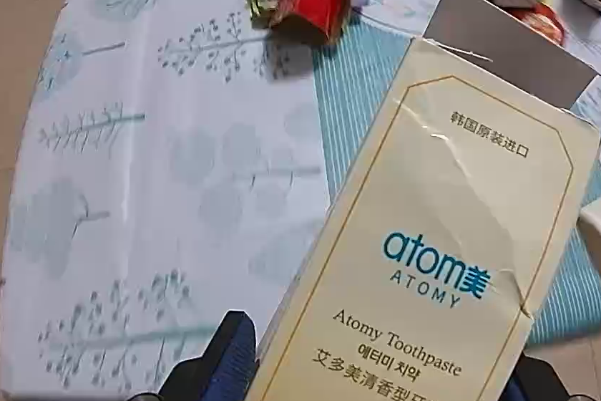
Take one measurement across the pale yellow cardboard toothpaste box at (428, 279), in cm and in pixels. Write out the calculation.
Physical size ≈ 4.8 cm
Edges: (324, 227), (529, 330)
Size in the image = √((529 - 324)² + (330 - 227)²) = 229 px
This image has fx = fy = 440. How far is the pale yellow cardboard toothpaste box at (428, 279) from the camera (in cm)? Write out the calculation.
Depth = focal length · physical size / size in the image = 440 · 4.8 / 229 = 9.2 cm
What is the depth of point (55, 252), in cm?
24.5
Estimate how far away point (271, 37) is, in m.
0.33
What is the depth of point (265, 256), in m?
0.26
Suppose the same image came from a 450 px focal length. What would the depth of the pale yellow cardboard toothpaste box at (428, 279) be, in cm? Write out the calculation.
Depth = focal length · physical size / size in the image = 450 · 4.8 / 229 = 9.4 cm
